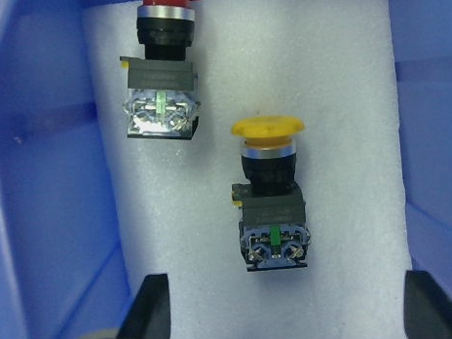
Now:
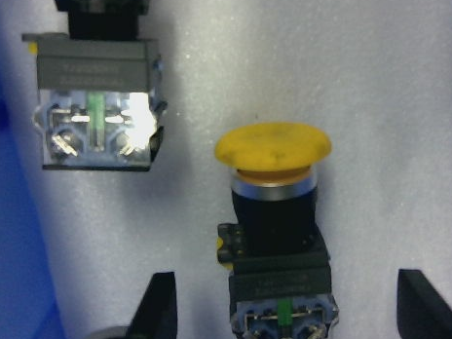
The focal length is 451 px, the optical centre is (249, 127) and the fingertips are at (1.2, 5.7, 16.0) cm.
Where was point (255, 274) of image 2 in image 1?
[256, 208]
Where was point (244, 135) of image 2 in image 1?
[249, 121]
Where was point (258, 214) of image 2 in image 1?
[258, 169]
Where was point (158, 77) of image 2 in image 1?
[196, 84]
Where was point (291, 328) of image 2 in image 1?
[280, 247]
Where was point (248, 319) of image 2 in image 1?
[252, 239]
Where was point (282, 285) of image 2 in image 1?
[273, 216]
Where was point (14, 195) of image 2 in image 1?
[99, 162]
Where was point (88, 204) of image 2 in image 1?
[146, 170]
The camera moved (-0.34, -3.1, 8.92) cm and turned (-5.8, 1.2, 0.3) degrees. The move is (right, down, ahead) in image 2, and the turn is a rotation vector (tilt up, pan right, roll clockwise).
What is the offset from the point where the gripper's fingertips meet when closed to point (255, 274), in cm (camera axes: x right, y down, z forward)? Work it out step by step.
Same point in image 1: (256, 208)
Lens distortion: small
Corrected for the turn = (256, 208) rotated by (5.8, -1.2, -0.3) degrees = (247, 162)
Shift in y = 162 - 274 = -112 px
Pixels from centre = 162 - 127 = 35 px
Depth = (focal length * move down - pixels from centre * move ahead) / shift = (451 * (-3.1) - 35 * 8.92) / (-112) = (-1398.1 - 312.2) / (-112) = -1710.3 / (-112) = 15.3 cm
Right of the camera = (x - centre x) * depth / focal length = (255 - 249) * 15.3 / 451 = 0.2 cm
Down from the camera = (y - centre y) * depth / focal length = (274 - 127) * 15.3 / 451 = 5.0 cm
Offset = (right, down, depth) - fingertips = (0.2, 5.0, 15.3) - (1.2, 5.7, 16.0) = (-1.0, -0.7, -0.7) cm
Between the fingers? yes
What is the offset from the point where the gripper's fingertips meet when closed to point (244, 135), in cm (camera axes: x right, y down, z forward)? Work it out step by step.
Same point in image 1: (249, 121)
Lens distortion: small
Corrected for the turn = (249, 121) rotated by (5.8, -1.2, -0.3) degrees = (239, 75)
Shift in y = 75 - 135 = -60 px
Pixels from centre = 75 - 127 = -52 px
Depth = (focal length * move down - pixels from centre * move ahead) / shift = (451 * (-3.1) - (-52) * 8.92) / (-60) = (-1398.1 - (-463.84)) / (-60) = -934.26 / (-60) = 15.6 cm
Right of the camera = (x - centre x) * depth / focal length = (244 - 249) * 15.6 / 451 = -0.2 cm
Down from the camera = (y - centre y) * depth / focal length = (135 - 127) * 15.6 / 451 = 0.3 cm
Offset = (right, down, depth) - fingertips = (-0.2, 0.3, 15.6) - (1.2, 5.7, 16.0) = (-1.4, -5.4, -0.4) cm
Between the fingers? no
